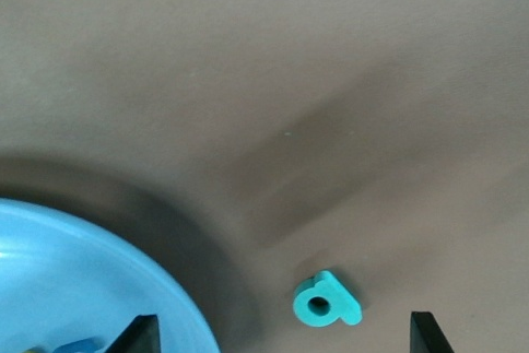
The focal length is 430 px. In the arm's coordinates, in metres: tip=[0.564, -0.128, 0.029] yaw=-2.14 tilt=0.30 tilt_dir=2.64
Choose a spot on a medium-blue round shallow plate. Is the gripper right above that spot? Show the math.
Medium-blue round shallow plate: pixel (49, 281)
Spot straight below the gripper: (289, 264)
Error right in the picture ~ -0.110 m
Error up in the picture ~ -0.001 m
Picture right, in the arm's axes = (cos(yaw), sin(yaw)) = (cos(-2.14), sin(-2.14)) = (-0.539, -0.842)
Picture up, in the arm's axes = (-sin(yaw), cos(yaw)) = (0.842, -0.539)
Move = error right * picture right + error up * picture up = -0.110 * (-0.539, -0.842) + (-0.001) * (0.842, -0.539) = (0.058, 0.093) m
Goal = tip + move = (0.564, -0.128) + (0.058, 0.093) = (0.622, -0.035) m
Distance to move = sqrt(0.058**2 + 0.093**2) = 0.110 m
Lined up (within 0.02 m)? 0.110 >= 0.02, so no
